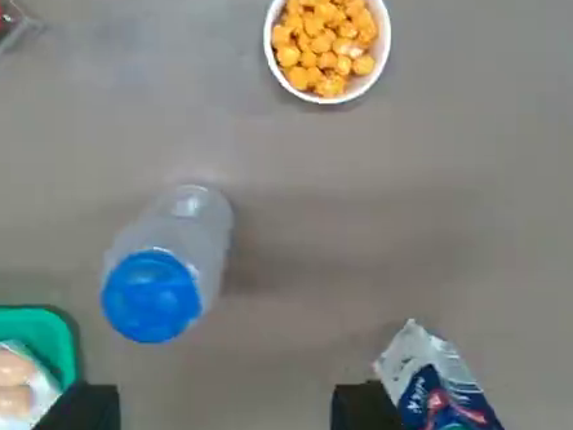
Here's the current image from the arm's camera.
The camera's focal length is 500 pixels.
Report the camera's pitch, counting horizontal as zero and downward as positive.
77 degrees

